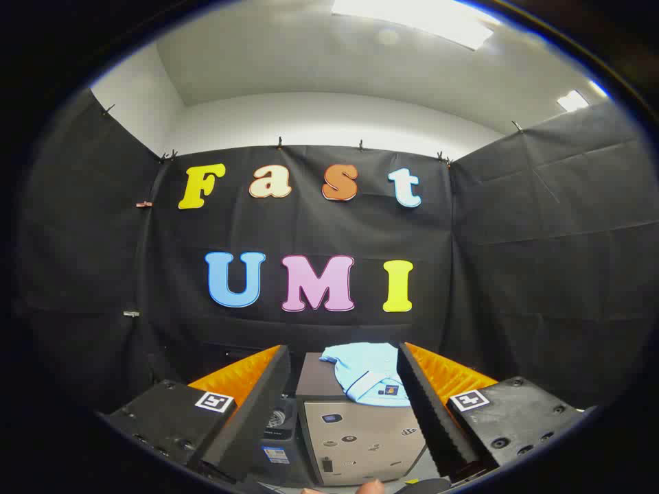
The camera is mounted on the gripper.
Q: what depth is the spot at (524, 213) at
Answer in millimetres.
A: 785
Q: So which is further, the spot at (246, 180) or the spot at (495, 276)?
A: spot at (246, 180)
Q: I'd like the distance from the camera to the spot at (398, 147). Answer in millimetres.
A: 1464
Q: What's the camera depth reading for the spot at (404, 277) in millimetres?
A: 1154
